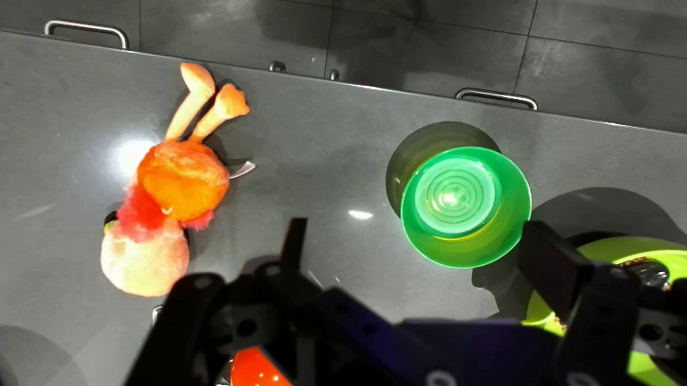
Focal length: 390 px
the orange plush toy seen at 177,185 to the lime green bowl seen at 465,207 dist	11.2 in
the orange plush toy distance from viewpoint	13.9 in
